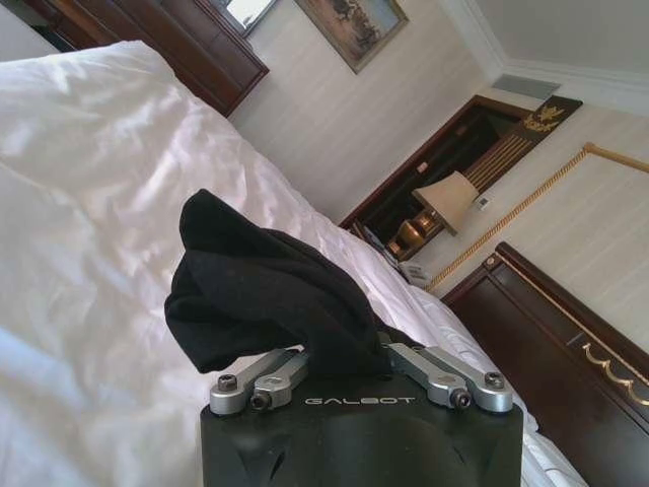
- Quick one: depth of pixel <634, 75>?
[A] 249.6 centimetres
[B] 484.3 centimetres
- A
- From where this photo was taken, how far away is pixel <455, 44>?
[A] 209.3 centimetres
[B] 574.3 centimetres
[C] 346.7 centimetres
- C
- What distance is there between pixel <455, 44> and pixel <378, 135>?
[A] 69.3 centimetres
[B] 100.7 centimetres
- B
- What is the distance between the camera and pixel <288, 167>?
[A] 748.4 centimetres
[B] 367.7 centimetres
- B
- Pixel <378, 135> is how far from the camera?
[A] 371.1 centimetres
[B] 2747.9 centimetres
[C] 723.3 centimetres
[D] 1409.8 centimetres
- A
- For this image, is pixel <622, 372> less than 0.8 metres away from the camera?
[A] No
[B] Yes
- A
